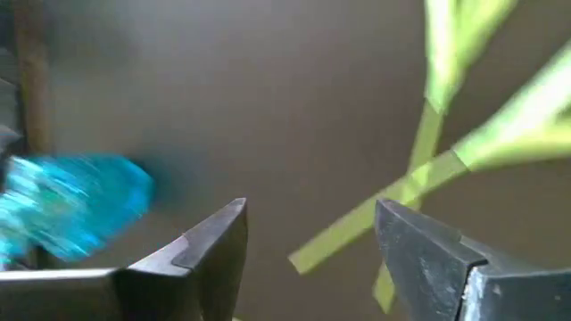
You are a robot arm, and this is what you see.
Of point (441, 75) and point (162, 163), the more distant from the viewpoint is point (162, 163).
Weighing point (444, 205) against point (282, 221) for camera distance, the nearer is point (444, 205).
Point (101, 40) appears at a camera distance of 12 inches.
